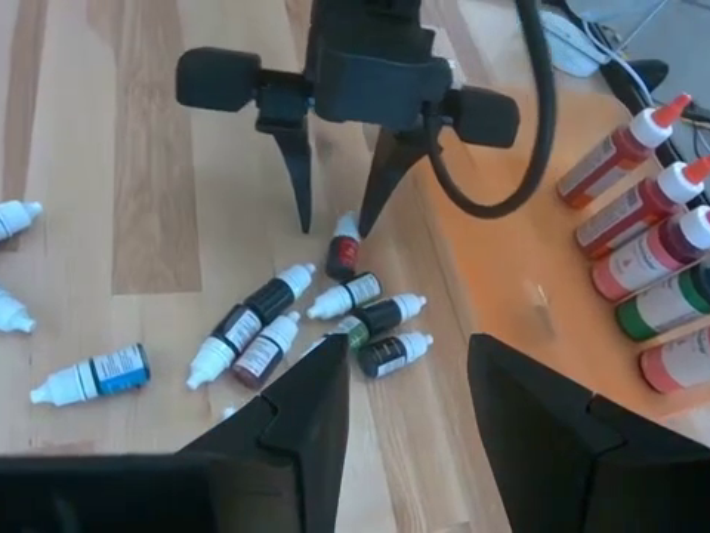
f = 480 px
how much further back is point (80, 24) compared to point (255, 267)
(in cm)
Point (80, 24) is farther from the camera than point (255, 267) by 4.6 cm.
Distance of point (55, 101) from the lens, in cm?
The distance from the camera to point (55, 101) comes out to 30.1 cm.
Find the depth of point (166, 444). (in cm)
The estimated depth of point (166, 444) from the camera is 23.0 cm.
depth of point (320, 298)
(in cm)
The estimated depth of point (320, 298) from the camera is 28.3 cm.
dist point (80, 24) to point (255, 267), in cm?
A string stretched from point (80, 24) to point (255, 267) would measure 22.1 cm.
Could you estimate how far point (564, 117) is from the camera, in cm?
From the viewpoint of this photo, point (564, 117) is 50.1 cm away.
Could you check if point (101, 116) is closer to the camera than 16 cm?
Nope.
